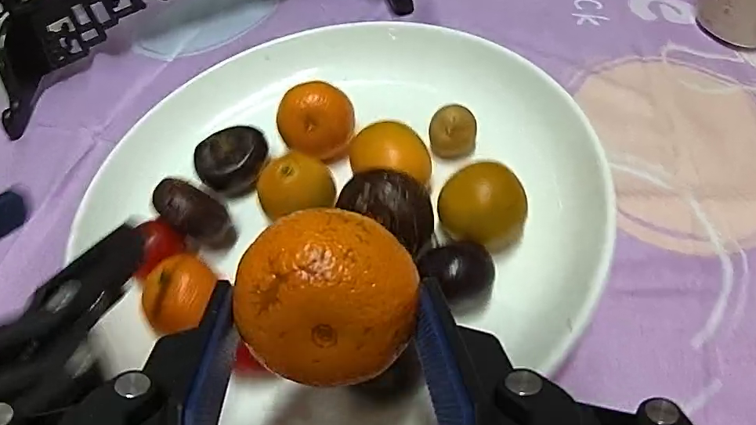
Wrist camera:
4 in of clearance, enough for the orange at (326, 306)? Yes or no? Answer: yes
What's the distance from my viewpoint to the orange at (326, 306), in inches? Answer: around 4.0 in
